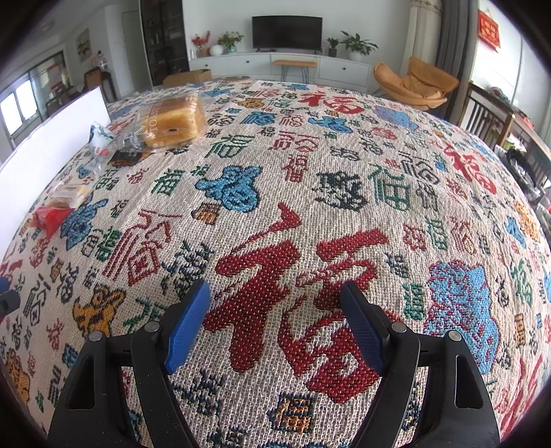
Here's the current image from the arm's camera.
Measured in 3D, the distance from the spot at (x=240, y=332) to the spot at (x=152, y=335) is 52 millimetres.
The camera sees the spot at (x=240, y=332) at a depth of 103 millimetres.
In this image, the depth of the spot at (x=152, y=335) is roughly 62 millimetres.
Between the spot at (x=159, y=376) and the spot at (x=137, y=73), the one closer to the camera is the spot at (x=159, y=376).
